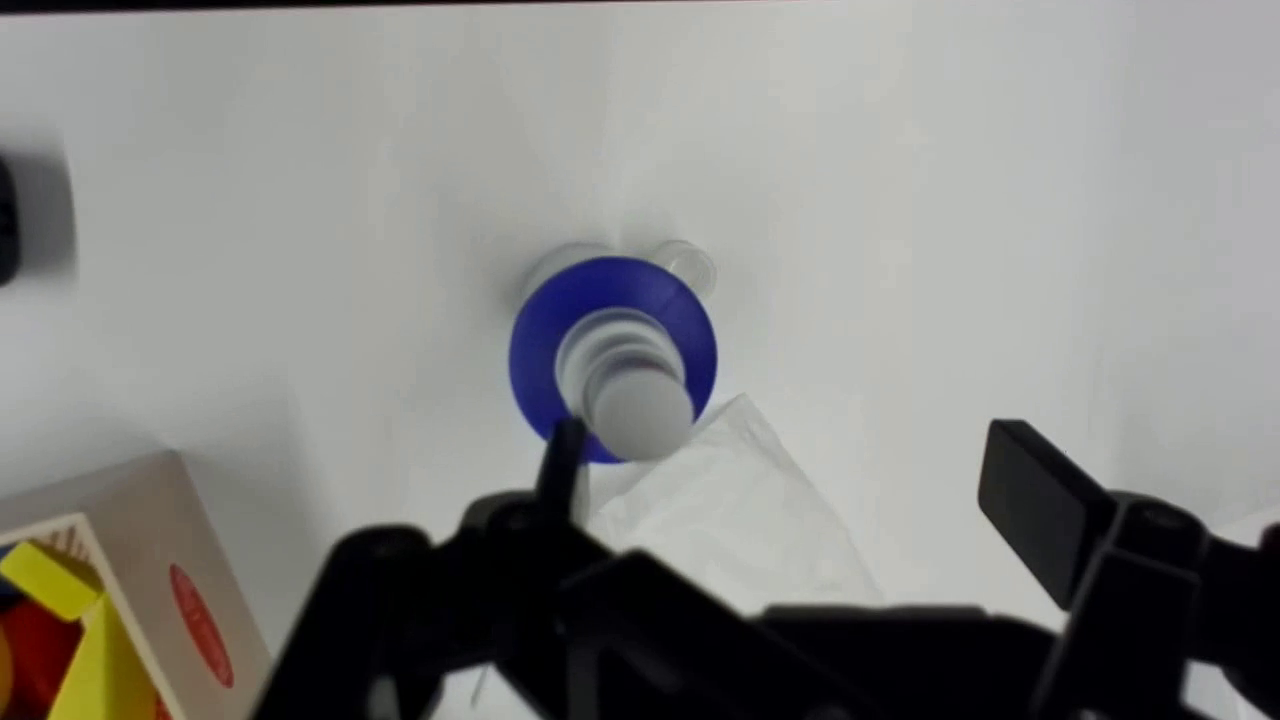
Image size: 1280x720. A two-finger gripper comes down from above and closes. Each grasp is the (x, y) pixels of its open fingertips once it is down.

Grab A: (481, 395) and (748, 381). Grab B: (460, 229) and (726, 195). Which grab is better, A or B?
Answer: A

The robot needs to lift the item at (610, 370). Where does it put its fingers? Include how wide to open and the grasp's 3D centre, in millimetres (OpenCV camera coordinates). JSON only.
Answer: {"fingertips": [[488, 371], [742, 390]], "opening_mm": 74, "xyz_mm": [-8, 5, 212]}

